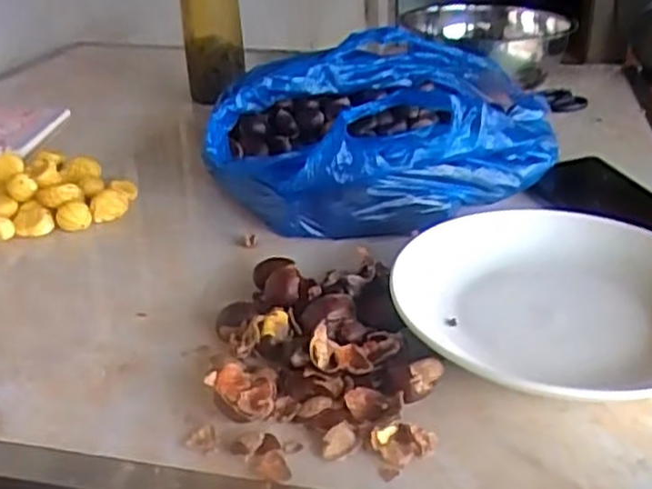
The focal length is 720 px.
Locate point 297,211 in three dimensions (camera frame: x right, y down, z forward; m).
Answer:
(-0.022, -0.026, 0.558)

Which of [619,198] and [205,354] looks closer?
[205,354]

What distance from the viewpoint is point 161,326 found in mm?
456

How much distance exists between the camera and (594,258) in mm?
477

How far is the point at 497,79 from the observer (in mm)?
779

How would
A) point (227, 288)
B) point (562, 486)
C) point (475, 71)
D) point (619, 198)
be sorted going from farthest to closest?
point (475, 71), point (619, 198), point (227, 288), point (562, 486)

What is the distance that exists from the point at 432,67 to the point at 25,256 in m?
0.431

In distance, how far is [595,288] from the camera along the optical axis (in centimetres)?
45.6

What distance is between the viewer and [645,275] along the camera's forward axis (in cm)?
44.9

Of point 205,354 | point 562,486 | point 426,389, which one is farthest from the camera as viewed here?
point 205,354

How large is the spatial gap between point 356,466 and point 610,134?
0.590 metres

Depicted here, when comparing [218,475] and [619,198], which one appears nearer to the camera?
[218,475]

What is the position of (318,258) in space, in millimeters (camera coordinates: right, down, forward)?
(-5, 11, 557)

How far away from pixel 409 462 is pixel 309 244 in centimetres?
24.5

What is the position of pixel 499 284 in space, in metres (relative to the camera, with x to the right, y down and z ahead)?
(0.116, 0.026, 0.476)

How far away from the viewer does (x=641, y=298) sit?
435 millimetres

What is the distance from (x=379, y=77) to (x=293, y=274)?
1.078 ft

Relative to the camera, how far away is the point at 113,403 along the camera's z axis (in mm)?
391

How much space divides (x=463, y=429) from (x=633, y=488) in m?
0.084

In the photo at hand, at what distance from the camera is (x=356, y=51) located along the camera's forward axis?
0.710m

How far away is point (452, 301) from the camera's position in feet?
1.514

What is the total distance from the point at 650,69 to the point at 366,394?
3.009 feet
